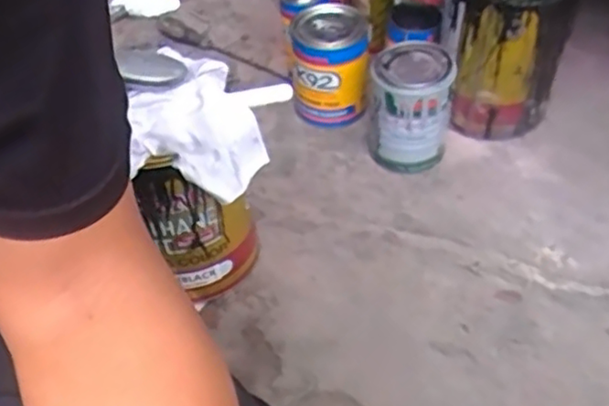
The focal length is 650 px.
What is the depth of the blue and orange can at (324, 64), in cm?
89.3
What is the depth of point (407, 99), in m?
0.794
